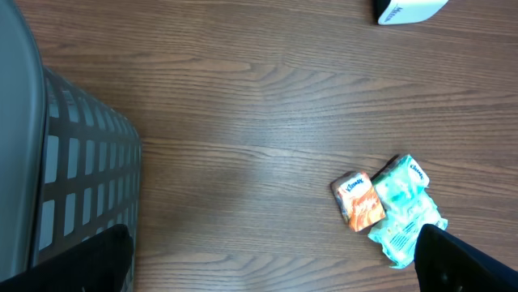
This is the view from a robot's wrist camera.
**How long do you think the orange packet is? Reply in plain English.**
The estimated length of the orange packet is 8.0 centimetres.

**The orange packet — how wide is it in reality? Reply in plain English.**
The physical width of the orange packet comes out to 5.5 centimetres.

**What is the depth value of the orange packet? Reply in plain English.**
The depth at the orange packet is 37.6 centimetres.

